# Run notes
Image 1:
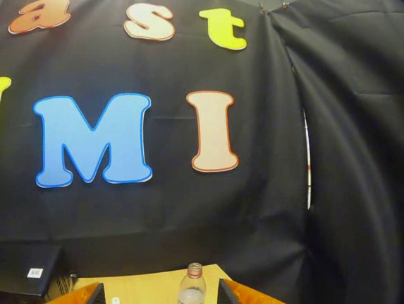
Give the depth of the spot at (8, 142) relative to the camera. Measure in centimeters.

About 47.4 centimetres.

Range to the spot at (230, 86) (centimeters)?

That's 78.6 centimetres.

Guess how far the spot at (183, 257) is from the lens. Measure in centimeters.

Maybe 68.9 centimetres.

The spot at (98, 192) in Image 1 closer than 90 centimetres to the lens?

yes

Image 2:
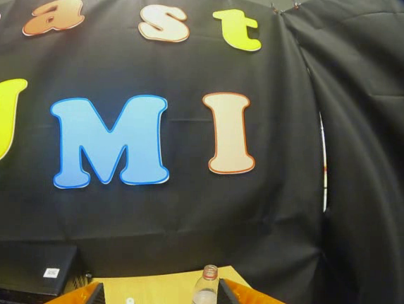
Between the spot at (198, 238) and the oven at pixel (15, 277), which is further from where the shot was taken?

My answer is the spot at (198, 238).

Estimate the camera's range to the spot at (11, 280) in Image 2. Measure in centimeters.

Depth: 25.0 centimetres.

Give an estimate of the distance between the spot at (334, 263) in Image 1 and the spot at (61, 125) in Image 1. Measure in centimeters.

My estimate is 106.1 centimetres.

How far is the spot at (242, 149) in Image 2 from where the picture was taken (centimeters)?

Around 75.7 centimetres.

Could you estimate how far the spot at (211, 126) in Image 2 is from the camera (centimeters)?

About 72.4 centimetres from the camera.

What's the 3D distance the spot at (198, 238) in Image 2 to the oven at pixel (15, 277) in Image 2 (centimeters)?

Straight line: 56.2 centimetres.

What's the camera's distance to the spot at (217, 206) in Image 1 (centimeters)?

The depth is 74.1 centimetres.

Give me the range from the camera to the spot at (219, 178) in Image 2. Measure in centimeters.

Around 72.8 centimetres.

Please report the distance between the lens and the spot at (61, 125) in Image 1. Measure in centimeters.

The camera is 54.8 centimetres from the spot at (61, 125) in Image 1.

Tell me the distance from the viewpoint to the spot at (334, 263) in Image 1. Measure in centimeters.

About 65.0 centimetres.

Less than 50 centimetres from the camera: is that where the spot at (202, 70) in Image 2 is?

no

